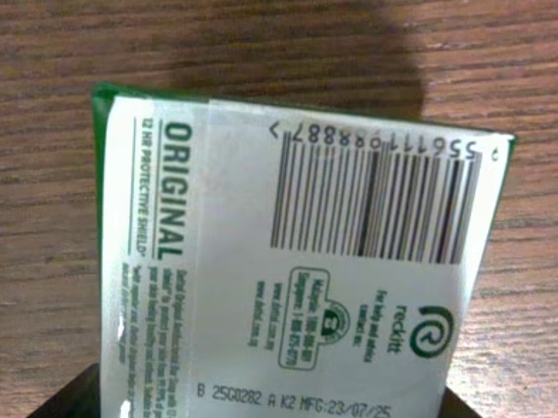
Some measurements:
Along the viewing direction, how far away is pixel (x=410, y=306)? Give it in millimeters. about 64 mm
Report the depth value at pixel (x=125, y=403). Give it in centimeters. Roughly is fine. about 7 cm
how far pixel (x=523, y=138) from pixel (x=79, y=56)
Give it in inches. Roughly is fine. about 3 in
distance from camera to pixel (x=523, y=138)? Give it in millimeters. about 91 mm
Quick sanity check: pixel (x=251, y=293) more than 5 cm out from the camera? yes
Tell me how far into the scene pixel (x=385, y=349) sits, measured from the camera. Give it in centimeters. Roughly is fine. about 7 cm
